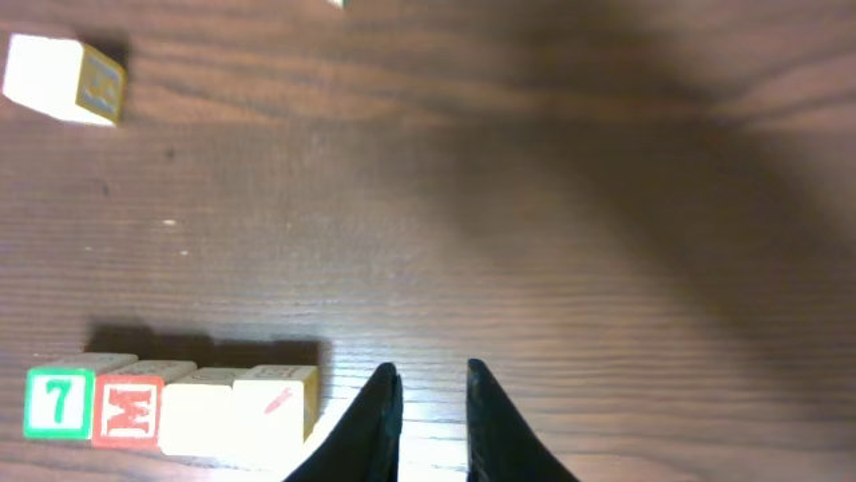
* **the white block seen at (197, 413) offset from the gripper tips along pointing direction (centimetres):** 6.6
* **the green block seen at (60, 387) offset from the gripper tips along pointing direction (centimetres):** 7.0
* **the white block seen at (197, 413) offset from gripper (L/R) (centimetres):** left: 9.9
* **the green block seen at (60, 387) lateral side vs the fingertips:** left
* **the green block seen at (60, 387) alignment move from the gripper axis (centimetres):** left: 15.8, down: 6.5
